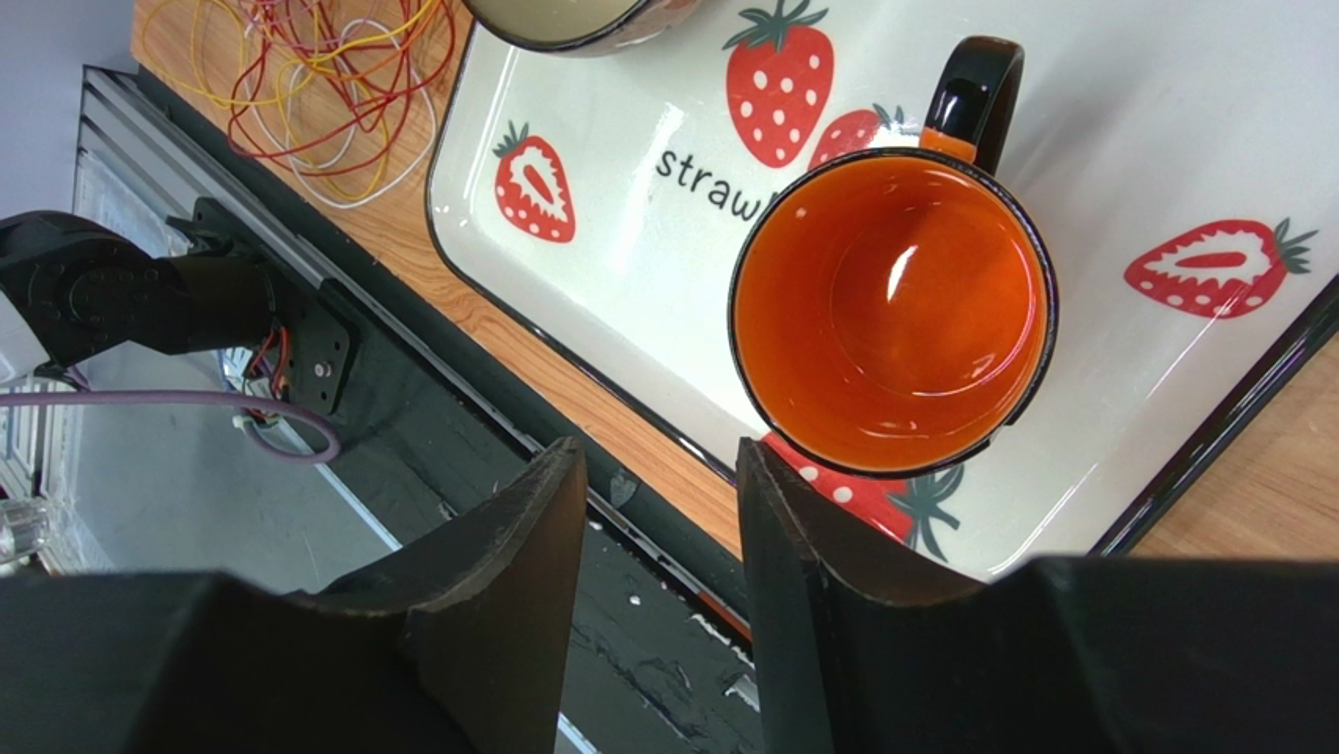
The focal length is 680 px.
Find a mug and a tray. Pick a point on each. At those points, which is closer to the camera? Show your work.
Mug: pixel (895, 310), depth ≈ 25.7 cm
Tray: pixel (1170, 168), depth ≈ 21.3 cm
Compare the depths: 21.3 < 25.7
Closer to the camera: tray
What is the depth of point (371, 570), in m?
0.08
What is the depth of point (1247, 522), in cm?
21.9
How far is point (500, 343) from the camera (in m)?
0.38
